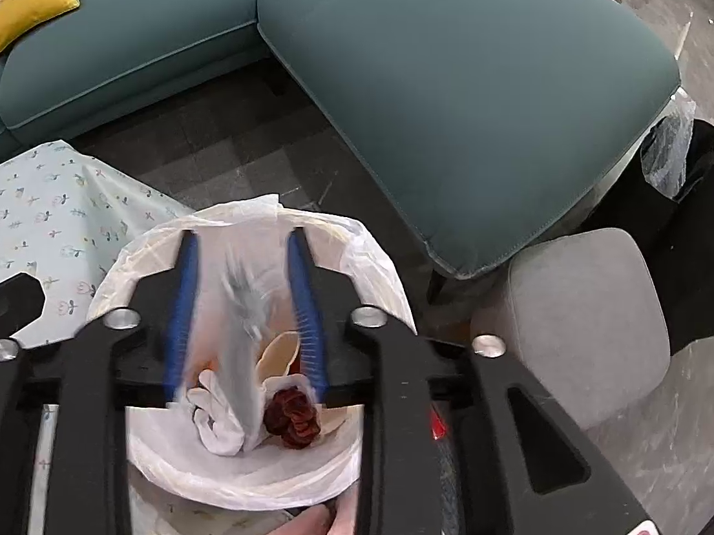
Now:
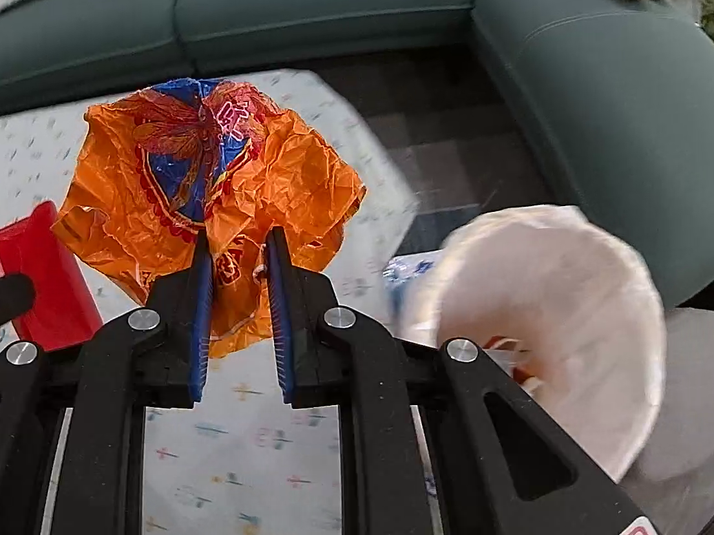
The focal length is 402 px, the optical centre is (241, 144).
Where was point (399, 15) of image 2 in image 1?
[185, 51]
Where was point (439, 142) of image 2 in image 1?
[266, 154]
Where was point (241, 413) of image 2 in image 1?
hidden
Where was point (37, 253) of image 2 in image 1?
moved
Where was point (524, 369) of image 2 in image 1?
hidden
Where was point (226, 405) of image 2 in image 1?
out of view
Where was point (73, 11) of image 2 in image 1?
out of view
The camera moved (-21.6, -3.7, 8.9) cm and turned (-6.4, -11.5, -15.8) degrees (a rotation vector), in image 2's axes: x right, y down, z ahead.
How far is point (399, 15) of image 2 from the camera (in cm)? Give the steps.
Same point in image 1: (185, 51)
Lens distortion: too large to triangulate
Depth by eye ≈ 79.4 cm
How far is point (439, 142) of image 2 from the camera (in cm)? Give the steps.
Same point in image 1: (266, 154)
Lens distortion: too large to triangulate
Depth by eye ≈ 91.4 cm
